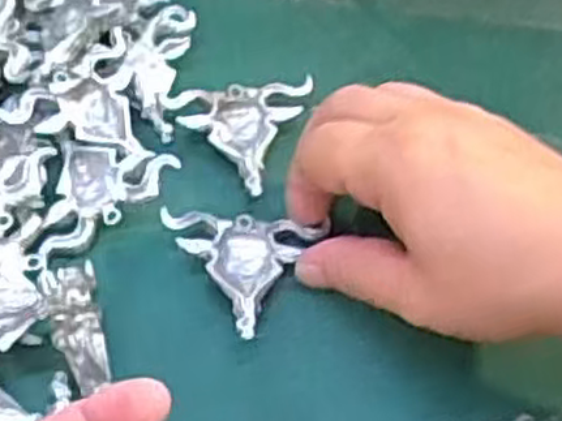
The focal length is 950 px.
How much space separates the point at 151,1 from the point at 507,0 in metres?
0.160

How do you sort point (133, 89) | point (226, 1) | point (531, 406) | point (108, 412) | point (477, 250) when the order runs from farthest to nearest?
point (226, 1) → point (133, 89) → point (531, 406) → point (477, 250) → point (108, 412)

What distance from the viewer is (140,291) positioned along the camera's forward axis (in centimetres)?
34.2

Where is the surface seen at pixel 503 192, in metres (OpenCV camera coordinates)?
(0.065, -0.005, 0.281)

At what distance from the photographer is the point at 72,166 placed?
36.4 centimetres

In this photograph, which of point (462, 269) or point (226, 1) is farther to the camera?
point (226, 1)

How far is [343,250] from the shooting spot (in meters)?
0.324

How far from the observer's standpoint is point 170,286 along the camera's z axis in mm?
342

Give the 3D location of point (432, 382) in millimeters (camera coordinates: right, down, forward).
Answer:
(52, 59, 330)

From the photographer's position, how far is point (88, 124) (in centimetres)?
37.2

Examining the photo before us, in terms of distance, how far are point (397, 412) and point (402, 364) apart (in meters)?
0.018

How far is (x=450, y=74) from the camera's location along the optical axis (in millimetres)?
411

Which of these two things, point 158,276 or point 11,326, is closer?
point 11,326

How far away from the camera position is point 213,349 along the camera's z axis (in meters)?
0.331

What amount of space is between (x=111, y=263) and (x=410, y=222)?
4.60 inches

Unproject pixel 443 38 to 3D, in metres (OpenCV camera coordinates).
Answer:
(0.071, -0.075, 0.423)

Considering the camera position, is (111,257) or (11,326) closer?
(11,326)

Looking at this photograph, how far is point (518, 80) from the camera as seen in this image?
41.2 centimetres

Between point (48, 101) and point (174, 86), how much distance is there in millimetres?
53

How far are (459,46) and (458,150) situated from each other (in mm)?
146

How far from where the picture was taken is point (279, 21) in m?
0.423

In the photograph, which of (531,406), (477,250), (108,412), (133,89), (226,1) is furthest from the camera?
(226,1)

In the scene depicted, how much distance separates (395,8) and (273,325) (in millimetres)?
171
